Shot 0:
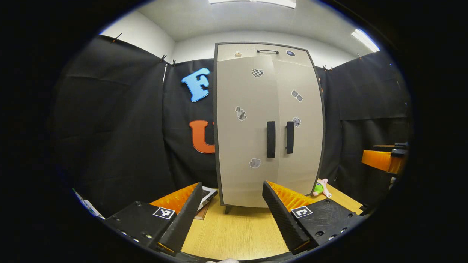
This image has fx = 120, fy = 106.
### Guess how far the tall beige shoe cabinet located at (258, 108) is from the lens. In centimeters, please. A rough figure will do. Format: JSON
{"value_cm": 41}

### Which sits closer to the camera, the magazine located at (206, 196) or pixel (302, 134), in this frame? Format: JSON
{"value": "pixel (302, 134)"}

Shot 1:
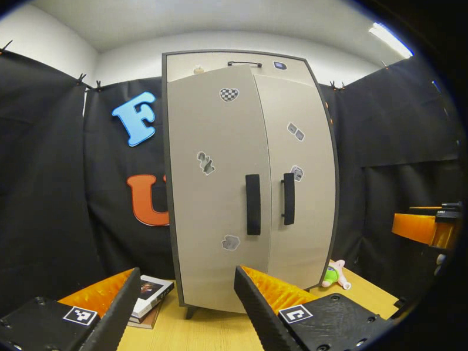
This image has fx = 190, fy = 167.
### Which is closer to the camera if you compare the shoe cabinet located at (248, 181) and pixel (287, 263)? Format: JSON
{"value": "shoe cabinet located at (248, 181)"}

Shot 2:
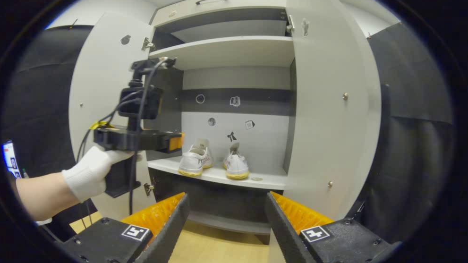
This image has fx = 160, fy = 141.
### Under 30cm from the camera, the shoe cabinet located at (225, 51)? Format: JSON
{"value": false}

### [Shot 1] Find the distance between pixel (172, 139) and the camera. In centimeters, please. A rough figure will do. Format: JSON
{"value_cm": 43}

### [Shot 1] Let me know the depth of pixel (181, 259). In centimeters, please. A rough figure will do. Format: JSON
{"value_cm": 43}

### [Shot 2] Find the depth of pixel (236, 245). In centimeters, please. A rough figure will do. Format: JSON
{"value_cm": 41}

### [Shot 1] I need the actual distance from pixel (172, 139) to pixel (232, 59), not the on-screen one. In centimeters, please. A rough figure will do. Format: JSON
{"value_cm": 36}

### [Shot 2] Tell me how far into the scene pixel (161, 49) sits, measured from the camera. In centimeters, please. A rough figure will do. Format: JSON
{"value_cm": 41}

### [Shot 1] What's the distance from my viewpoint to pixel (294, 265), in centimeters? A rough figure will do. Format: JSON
{"value_cm": 49}

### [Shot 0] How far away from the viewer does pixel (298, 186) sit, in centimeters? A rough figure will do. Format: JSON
{"value_cm": 47}

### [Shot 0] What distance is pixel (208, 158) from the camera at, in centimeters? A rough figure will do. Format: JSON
{"value_cm": 99}

